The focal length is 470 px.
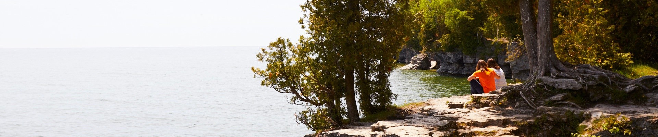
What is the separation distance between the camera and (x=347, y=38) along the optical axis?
50.9ft

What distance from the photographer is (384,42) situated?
55.1ft

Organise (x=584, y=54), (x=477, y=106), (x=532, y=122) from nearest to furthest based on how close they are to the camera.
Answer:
1. (x=532, y=122)
2. (x=477, y=106)
3. (x=584, y=54)

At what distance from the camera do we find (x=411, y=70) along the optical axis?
75875 millimetres

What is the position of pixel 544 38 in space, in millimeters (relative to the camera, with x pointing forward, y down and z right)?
(15352, -997, 7068)

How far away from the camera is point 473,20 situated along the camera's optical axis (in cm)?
6009

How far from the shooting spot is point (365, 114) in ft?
56.9

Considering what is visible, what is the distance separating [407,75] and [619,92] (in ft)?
169

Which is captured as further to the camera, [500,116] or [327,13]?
[327,13]

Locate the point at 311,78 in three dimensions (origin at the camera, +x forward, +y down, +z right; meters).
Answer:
(16.72, 0.35, -0.63)

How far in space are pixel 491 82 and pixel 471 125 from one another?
362cm

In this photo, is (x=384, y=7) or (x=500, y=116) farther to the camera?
(x=384, y=7)

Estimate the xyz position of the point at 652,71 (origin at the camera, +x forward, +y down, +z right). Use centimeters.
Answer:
(1631, 11, 1129)

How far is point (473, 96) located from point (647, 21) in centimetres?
878

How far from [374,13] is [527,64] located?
2801 cm

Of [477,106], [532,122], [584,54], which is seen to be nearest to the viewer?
[532,122]

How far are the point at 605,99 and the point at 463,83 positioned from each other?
37.8 meters

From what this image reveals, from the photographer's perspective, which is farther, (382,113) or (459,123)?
(382,113)

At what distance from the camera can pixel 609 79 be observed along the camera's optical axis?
13352 mm

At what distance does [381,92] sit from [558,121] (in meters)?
6.31

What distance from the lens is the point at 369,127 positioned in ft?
45.3

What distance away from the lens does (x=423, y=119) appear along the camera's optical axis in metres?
13.5

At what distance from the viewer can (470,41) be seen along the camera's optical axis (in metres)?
60.6
